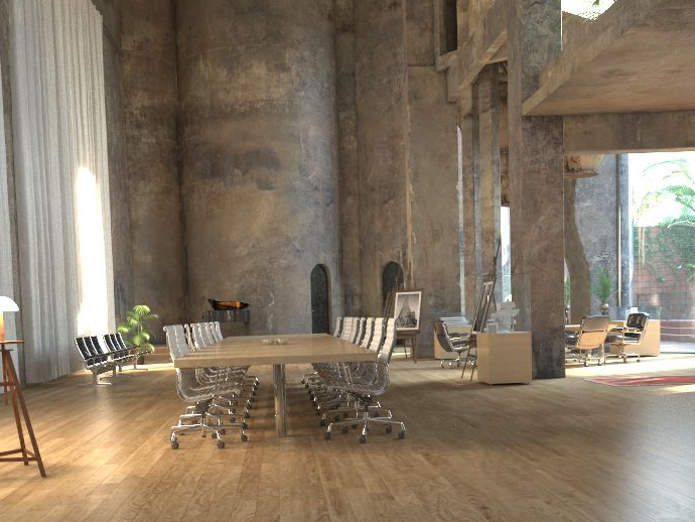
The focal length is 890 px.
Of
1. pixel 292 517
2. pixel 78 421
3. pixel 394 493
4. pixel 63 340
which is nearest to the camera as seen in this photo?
pixel 292 517

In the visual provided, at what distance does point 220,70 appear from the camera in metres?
27.0

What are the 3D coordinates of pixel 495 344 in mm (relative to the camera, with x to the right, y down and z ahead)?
(2040, 1157, 12366)

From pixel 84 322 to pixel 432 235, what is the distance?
7.94 metres

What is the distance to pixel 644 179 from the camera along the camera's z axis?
37418 mm

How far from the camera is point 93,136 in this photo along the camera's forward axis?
68.1 ft

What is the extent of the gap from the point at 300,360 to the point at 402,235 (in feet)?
67.3

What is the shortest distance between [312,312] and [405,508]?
73.8ft

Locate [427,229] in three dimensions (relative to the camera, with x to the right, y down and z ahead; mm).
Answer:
(1790, -685, 20379)

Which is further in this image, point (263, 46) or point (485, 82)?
point (263, 46)

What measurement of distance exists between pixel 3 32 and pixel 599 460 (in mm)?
12499

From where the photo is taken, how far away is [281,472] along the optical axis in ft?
19.5

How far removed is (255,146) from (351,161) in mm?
3573

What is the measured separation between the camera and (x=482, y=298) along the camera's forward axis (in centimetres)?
4363

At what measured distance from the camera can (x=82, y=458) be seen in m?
6.80

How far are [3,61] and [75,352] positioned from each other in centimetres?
573

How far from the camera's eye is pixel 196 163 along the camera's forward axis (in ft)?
89.7

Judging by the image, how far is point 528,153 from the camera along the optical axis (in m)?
13.5

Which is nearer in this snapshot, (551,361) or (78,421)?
(78,421)

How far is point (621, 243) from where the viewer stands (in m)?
30.4

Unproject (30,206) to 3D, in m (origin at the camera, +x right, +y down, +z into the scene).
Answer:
(-5.40, -0.94, 15.08)

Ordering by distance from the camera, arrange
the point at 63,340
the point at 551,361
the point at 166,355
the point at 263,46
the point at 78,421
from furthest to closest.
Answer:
1. the point at 263,46
2. the point at 166,355
3. the point at 63,340
4. the point at 551,361
5. the point at 78,421

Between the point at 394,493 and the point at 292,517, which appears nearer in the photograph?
the point at 292,517
